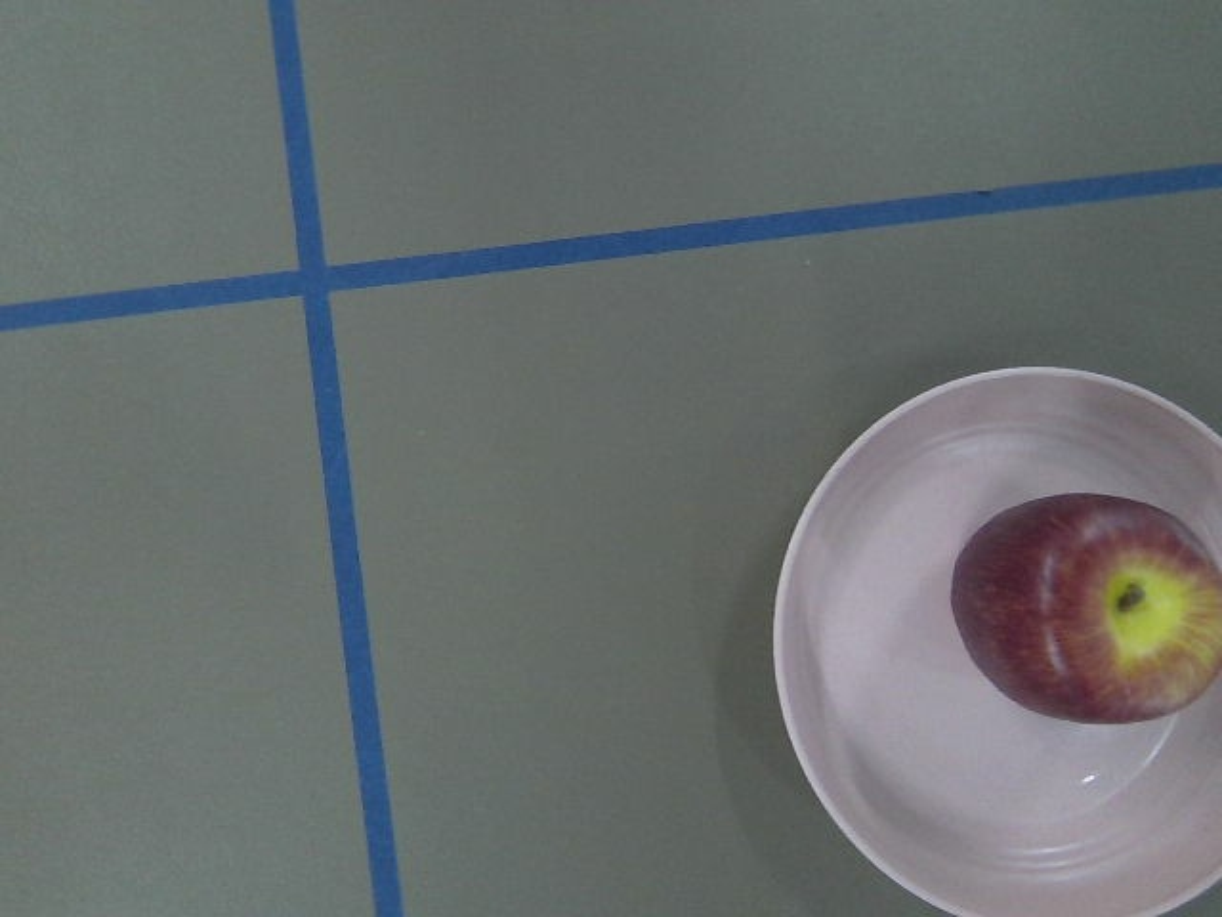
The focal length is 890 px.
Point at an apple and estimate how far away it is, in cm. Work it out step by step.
Location: (1083, 593)
Edges: (1086, 493), (1086, 721)
Size in the image = 721 - 493 = 228 px
Actual size ≈ 7.3 cm
Depth = focal length * actual size / size in the image = 890 * 7.3 / 228 = 28.5 cm
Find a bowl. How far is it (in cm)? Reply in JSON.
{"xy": [999, 810], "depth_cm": 33.1}
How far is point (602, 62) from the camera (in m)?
0.355
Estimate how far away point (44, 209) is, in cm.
34.5
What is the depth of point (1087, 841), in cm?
32.7
